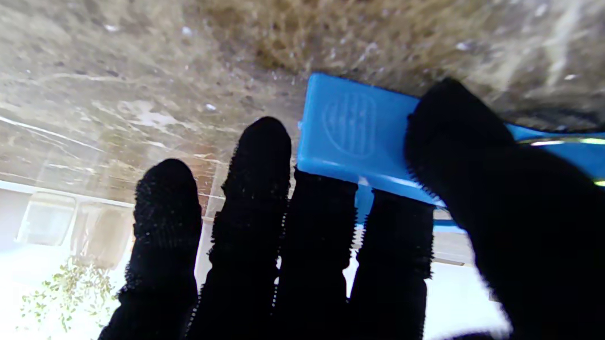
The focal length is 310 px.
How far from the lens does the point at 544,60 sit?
7.6 cm

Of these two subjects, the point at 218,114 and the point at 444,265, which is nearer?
the point at 218,114

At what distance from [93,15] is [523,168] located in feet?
0.351

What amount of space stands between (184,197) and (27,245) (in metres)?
0.528

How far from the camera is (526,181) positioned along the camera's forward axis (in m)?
0.056

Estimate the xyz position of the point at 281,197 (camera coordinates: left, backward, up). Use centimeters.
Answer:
(0.7, -9.9, -0.9)

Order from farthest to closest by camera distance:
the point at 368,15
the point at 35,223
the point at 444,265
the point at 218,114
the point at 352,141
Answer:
the point at 444,265, the point at 35,223, the point at 218,114, the point at 352,141, the point at 368,15

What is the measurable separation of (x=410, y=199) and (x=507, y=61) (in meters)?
0.048

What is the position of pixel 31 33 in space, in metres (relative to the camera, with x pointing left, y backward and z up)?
(0.083, -0.093, 0.042)

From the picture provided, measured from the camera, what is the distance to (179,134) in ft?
0.526

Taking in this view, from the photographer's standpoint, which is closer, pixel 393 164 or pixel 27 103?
pixel 393 164

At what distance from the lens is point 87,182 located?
323 millimetres

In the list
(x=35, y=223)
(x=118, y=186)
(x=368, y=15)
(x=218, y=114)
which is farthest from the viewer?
(x=35, y=223)

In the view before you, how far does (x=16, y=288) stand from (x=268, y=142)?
1.870 feet

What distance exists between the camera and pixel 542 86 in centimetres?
8.6

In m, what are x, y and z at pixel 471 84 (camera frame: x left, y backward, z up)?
(-0.047, -0.088, 0.024)

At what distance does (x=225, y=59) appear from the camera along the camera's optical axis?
3.70 inches

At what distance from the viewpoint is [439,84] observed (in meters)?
0.086

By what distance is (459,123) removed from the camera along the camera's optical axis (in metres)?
0.076

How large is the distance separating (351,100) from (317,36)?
23mm

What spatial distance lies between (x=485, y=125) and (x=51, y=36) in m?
0.125

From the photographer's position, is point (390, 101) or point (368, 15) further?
point (390, 101)

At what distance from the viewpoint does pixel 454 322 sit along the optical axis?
597 millimetres
